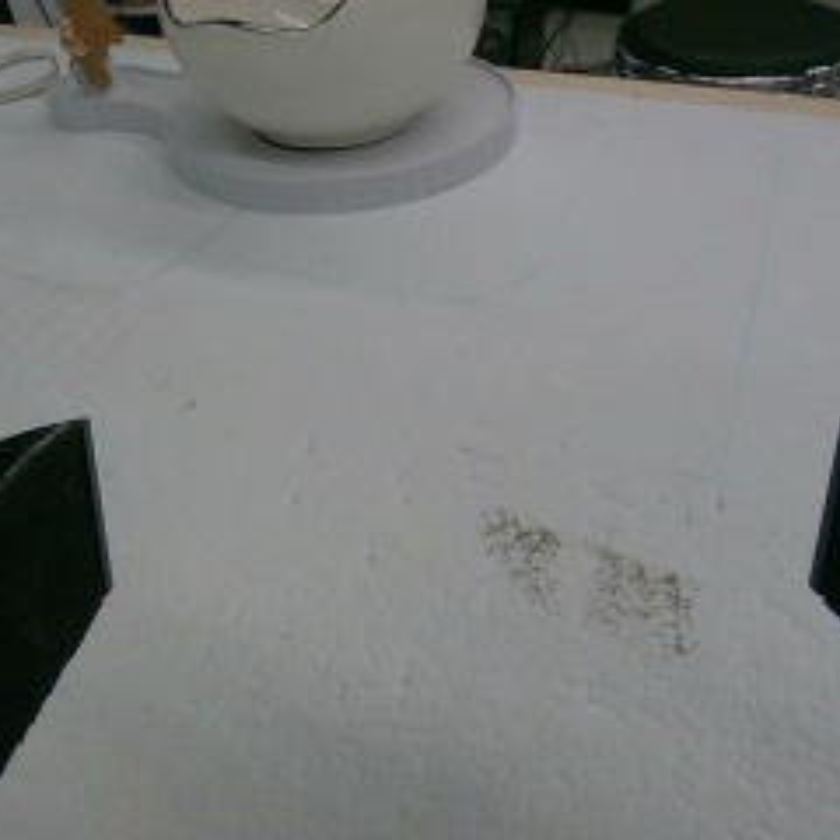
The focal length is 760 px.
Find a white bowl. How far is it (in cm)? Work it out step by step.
Location: (323, 71)
Endpoints: (187, 73), (456, 73)
Size in the image = 456 − 187 = 269 px
Physical size ≈ 10.9 cm
Depth = focal length × physical size / size in the image = 760 × 10.9 / 269 = 30.8 cm
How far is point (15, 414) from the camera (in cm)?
23.2
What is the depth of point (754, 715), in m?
0.149
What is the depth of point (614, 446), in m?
0.205
